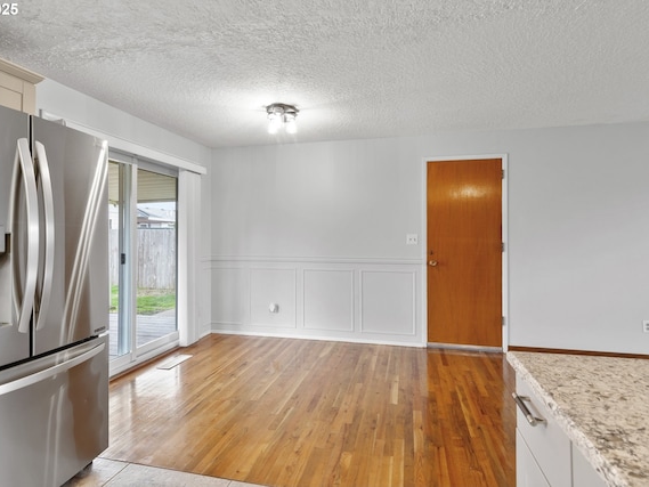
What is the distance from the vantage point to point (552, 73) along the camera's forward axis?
2.42m

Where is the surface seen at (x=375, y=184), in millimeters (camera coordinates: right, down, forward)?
(627, -719, 4082)

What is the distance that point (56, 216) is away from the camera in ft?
5.41

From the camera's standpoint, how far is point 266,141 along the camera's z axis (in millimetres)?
4273

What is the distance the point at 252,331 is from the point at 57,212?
3.12 meters

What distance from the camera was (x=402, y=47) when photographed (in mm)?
2104

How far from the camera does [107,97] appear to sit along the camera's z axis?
2.87 meters

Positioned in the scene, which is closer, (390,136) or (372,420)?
(372,420)

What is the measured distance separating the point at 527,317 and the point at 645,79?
7.77 ft

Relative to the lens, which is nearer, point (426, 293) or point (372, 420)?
point (372, 420)

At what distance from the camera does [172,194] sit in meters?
3.98

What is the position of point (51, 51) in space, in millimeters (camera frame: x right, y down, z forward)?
(-1732, -1219, 2183)

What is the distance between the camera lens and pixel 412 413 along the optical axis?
243 centimetres

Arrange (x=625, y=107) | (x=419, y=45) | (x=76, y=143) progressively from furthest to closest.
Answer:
(x=625, y=107) > (x=419, y=45) > (x=76, y=143)

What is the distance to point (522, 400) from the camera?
96 centimetres

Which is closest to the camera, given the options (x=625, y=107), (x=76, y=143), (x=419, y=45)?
(x=76, y=143)

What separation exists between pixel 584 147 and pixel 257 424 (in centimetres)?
412

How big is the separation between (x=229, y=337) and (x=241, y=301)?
0.47 m

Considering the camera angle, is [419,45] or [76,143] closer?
[76,143]

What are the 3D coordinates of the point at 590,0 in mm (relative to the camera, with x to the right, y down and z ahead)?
(1345, -1227, 1680)

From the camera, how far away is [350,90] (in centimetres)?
274

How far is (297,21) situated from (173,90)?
1.39 m

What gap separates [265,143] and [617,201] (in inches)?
158
